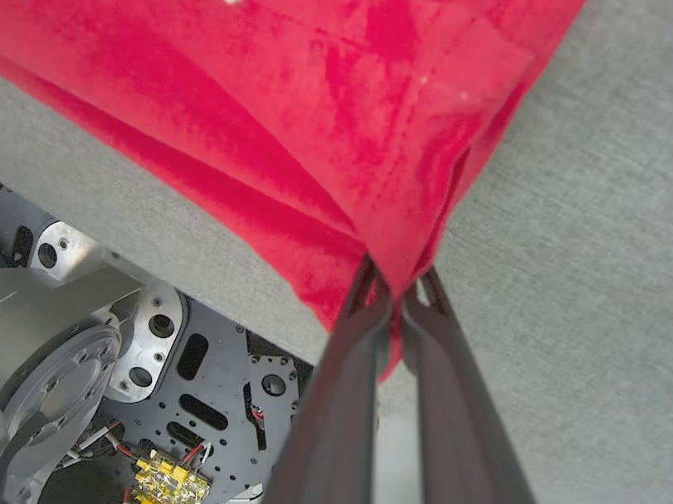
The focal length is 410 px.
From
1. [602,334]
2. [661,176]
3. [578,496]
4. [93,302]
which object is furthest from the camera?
[93,302]

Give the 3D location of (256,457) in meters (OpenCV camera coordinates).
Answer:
(-0.088, 0.226, 0.477)

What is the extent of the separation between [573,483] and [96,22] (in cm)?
23.1

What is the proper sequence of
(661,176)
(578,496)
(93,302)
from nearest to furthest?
(661,176) → (578,496) → (93,302)

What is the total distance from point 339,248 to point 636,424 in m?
0.122

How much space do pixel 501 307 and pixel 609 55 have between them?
8.1 centimetres

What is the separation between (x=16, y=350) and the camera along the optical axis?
1.102 feet

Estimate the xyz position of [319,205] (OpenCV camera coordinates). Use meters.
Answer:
(-0.005, -0.015, 0.129)

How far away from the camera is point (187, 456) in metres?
0.505

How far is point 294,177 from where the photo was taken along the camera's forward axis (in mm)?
129

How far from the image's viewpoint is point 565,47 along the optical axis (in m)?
0.099

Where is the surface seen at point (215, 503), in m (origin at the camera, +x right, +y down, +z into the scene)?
(-0.143, 0.299, 0.517)

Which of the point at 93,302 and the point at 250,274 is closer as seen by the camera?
the point at 250,274

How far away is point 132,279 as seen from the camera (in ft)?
1.445

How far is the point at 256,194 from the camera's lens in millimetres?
138

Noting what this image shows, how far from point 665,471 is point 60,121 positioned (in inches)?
10.34

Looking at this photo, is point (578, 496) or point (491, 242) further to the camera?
point (578, 496)

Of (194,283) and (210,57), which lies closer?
(210,57)

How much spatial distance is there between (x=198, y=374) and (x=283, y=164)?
39.5 cm

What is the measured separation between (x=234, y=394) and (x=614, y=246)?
0.425 metres

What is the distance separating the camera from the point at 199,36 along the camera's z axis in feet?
0.396

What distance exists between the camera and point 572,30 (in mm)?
97

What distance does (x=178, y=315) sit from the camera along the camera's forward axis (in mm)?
441
